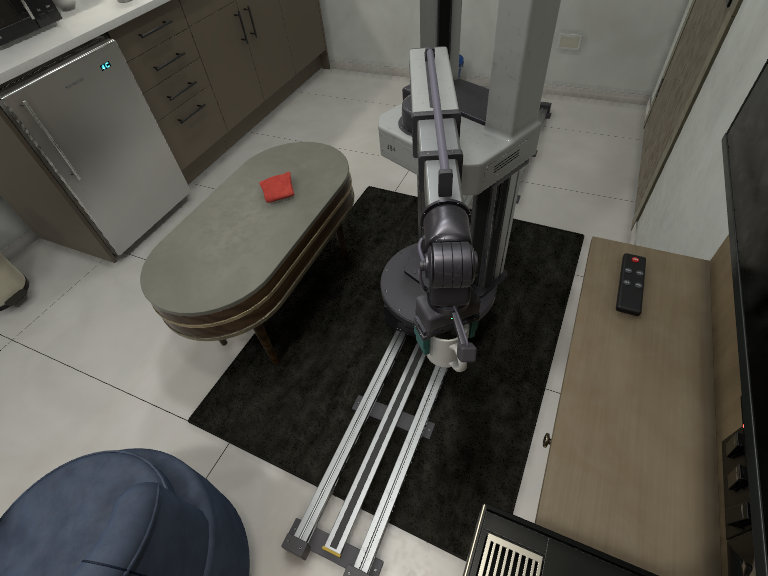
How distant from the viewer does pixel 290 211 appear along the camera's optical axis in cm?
157.3

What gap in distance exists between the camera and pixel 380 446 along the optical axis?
4.826 ft

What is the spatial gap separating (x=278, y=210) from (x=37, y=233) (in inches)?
65.39

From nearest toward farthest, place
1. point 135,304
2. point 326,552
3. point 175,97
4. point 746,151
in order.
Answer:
point 746,151 < point 326,552 < point 135,304 < point 175,97

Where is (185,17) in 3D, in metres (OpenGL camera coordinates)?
(-1.001, 1.364, -2.211)

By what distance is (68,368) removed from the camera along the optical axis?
1808 millimetres

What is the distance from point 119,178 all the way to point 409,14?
7.124ft

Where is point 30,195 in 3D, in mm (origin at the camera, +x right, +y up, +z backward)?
(-1632, 427, -2024)

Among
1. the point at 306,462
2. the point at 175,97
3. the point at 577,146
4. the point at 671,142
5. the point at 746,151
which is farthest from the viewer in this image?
the point at 577,146

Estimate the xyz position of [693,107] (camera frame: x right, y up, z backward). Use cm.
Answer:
(113.0, 65.9, -160.1)

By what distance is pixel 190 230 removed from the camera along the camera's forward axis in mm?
1555

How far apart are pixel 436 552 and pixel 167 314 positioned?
1.073m

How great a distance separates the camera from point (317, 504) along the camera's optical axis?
136.1cm

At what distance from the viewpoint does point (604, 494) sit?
668mm

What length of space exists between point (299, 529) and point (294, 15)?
3067 millimetres

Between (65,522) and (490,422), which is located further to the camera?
(490,422)

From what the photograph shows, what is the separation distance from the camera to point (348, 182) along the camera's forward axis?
67.90 inches

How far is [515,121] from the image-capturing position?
1.023 metres

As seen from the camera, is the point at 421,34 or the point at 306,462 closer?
the point at 421,34

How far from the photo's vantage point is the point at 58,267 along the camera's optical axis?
221.8 centimetres

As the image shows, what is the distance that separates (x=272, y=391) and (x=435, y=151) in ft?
3.941

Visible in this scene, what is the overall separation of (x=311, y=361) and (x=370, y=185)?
3.795 feet

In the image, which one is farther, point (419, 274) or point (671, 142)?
point (671, 142)
